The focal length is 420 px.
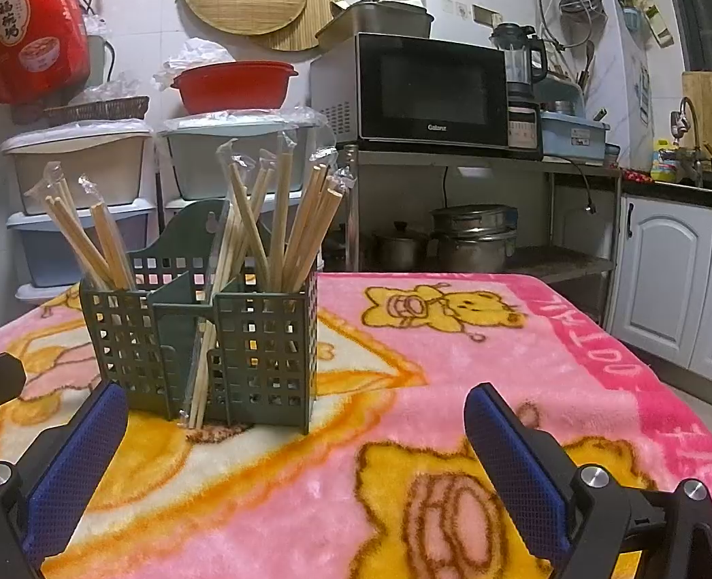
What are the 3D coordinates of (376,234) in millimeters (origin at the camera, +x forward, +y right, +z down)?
(1258, 64, -164)

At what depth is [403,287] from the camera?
632 millimetres

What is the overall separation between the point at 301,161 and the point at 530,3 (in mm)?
1478

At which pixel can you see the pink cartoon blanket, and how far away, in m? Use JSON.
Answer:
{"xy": [435, 368], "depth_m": 0.382}

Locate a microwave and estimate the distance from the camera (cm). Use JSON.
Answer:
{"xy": [428, 95], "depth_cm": 89.9}

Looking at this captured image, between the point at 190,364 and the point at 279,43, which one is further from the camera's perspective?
the point at 279,43

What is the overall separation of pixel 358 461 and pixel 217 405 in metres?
0.11

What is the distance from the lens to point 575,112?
132.5 cm

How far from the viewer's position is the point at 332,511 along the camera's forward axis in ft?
0.71

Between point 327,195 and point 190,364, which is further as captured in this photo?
point 190,364

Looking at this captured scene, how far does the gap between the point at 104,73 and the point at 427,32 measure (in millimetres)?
884

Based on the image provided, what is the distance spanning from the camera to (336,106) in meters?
0.99

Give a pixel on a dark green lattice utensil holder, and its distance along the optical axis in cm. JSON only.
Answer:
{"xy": [251, 348], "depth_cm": 27.6}

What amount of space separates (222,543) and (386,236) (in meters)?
1.12

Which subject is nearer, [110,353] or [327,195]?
[327,195]

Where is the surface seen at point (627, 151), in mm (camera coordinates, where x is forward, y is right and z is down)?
(1559, 1280, -602)

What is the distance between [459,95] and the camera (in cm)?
91.3

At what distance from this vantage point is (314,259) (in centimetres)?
25.4

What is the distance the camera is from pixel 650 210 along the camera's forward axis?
1270 mm

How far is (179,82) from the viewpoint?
0.81m
